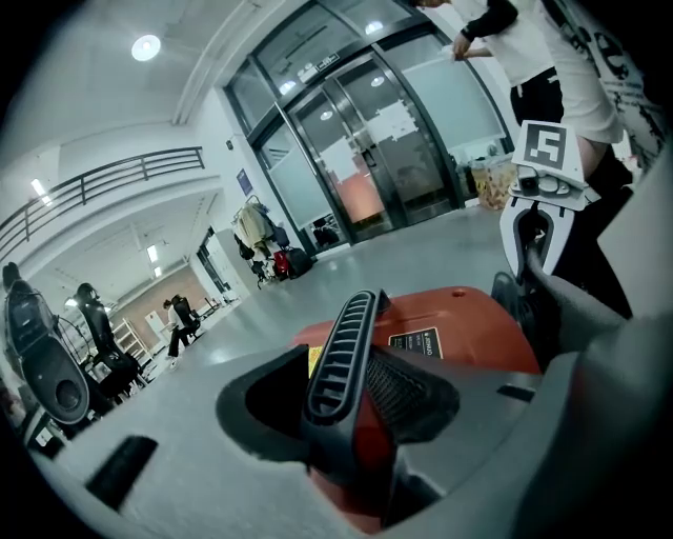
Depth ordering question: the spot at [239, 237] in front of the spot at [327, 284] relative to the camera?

No.

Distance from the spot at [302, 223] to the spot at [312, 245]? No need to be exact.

Approx. 0.5 m.

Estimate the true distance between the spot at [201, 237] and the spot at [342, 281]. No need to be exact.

Approx. 6.3 m.

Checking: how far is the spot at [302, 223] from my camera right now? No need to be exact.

Approx. 2.9 m.

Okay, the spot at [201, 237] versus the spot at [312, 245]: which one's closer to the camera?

The spot at [312, 245].

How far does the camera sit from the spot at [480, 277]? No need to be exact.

Approx. 0.6 m.

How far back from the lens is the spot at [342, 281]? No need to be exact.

Approx. 1.5 m.

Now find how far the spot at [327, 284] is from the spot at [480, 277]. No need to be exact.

Approx. 1.3 m.

